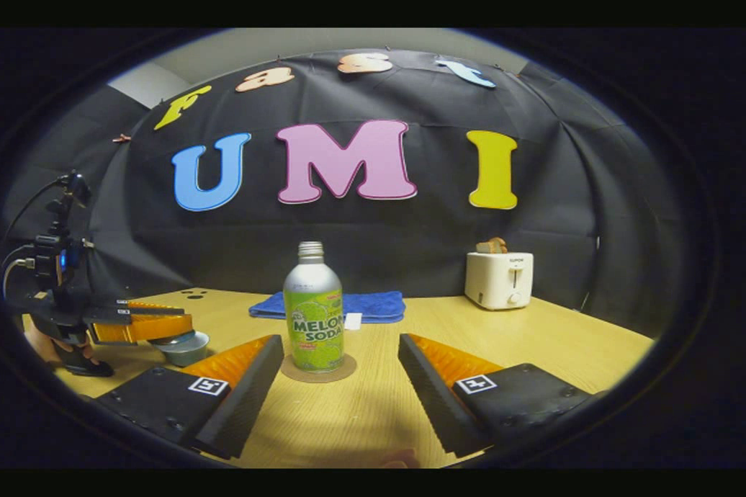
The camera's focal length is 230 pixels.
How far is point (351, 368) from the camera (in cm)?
26.8
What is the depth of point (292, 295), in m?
0.24
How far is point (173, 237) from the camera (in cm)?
60.1
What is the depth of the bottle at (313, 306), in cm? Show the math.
Actual span: about 6.4 cm
Edges: (285, 308), (342, 305)
Span in the image = sqrt((342 - 285)^2 + (308 - 305)^2) = 57 px
Depth = focal length * actual span / span in the image = 230 * 6.4 / 57 = 25.8 cm
